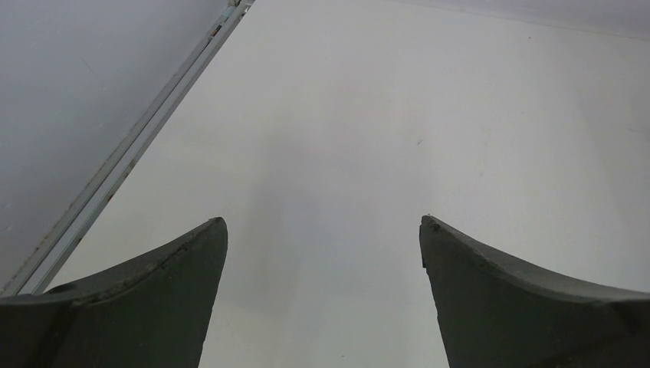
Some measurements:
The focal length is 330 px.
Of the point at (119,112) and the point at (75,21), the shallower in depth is the point at (75,21).
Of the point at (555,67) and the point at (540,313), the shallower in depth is the point at (540,313).
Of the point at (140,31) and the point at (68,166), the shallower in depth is the point at (68,166).
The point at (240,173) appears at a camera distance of 28.2 centimeters.
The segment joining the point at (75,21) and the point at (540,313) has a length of 36.2 centimeters.
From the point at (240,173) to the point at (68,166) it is 15.7 centimeters.
